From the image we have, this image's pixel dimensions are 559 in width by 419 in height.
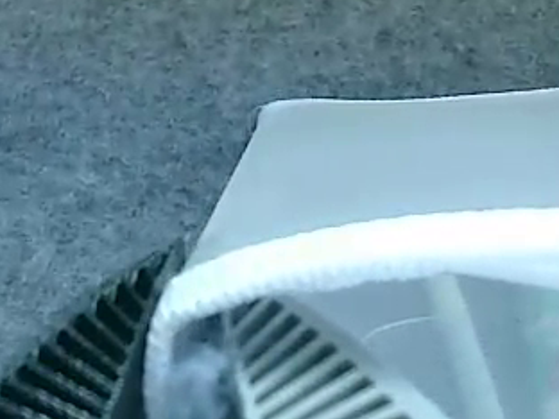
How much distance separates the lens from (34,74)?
29.7 cm

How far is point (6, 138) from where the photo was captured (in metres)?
0.29

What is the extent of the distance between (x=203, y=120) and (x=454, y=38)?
0.340 ft

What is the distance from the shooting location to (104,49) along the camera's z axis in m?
0.30

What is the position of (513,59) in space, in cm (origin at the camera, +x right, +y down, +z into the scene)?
(8.9, -5.8, 31.7)

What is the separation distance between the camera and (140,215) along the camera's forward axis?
0.28m

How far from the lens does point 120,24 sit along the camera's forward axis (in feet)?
1.00

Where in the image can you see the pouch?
[498,163]

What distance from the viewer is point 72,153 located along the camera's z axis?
28.8 cm

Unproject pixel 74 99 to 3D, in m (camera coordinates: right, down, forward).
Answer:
(-0.076, -0.041, 0.295)

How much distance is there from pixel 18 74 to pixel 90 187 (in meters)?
0.05

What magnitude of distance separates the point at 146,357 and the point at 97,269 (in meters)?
0.17

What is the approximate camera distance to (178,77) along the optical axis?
301 mm

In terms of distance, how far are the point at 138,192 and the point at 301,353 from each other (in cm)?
19.0

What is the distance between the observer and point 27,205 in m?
0.28
